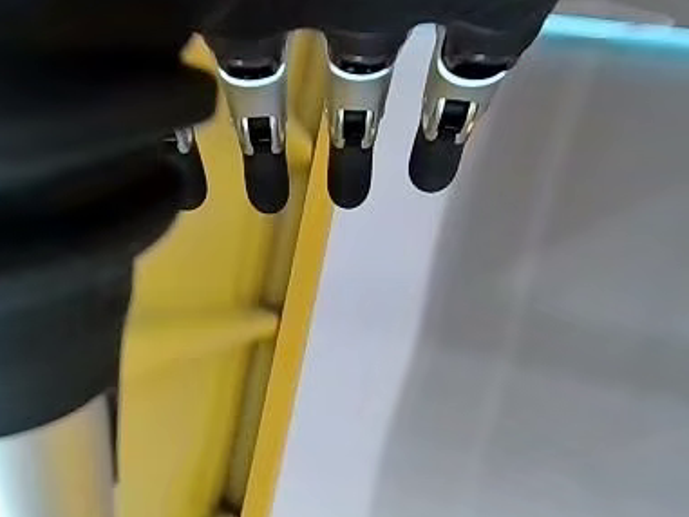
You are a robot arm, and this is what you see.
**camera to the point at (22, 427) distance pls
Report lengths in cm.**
5.9 cm

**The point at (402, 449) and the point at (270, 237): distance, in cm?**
37.0 cm

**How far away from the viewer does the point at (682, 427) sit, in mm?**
623 mm

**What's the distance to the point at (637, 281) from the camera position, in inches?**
25.1 in

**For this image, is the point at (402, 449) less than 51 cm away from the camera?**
no

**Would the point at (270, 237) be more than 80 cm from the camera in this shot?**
no

